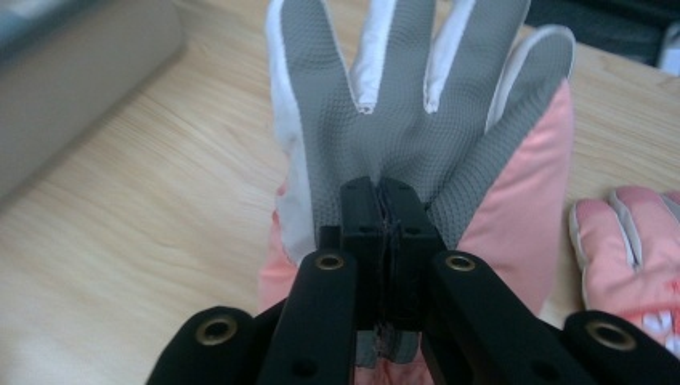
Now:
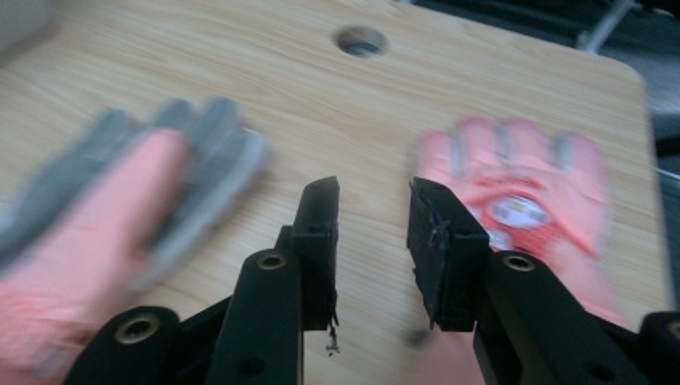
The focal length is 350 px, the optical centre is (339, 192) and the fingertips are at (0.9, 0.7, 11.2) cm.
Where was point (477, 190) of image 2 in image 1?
[665, 293]
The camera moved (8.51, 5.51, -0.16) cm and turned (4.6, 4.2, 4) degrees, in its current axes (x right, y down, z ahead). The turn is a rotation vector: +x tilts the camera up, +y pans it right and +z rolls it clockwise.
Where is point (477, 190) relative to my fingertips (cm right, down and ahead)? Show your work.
Same point in image 1: (665, 293)
Lens distortion: small
Corrected for the turn = (665, 293) rotated by (-4.6, -4.2, -4) degrees = (634, 295)
Shift in x = 634 - 477 = 157 px
Pixels from centre = 634 - 339 = 295 px
Depth = (focal length * move right - pixels from centre * move ahead) / shift = (350 * 8.51 - 295 * (-0.16)) / 157 = (2978.5 - (-47.2)) / 157 = 3025.7 / 157 = 19.3 cm
Right of the camera = (x - centre x) * depth / focal length = (477 - 339) * 19.3 / 350 = 7.6 cm
Down from the camera = (y - centre y) * depth / focal length = (190 - 192) * 19.3 / 350 = -0.1 cm
Offset = (right, down, depth) - fingertips = (7.6, -0.1, 19.3) - (0.9, 0.7, 11.2) = (6.7, -0.8, 8.1) cm
Between the fingers? no
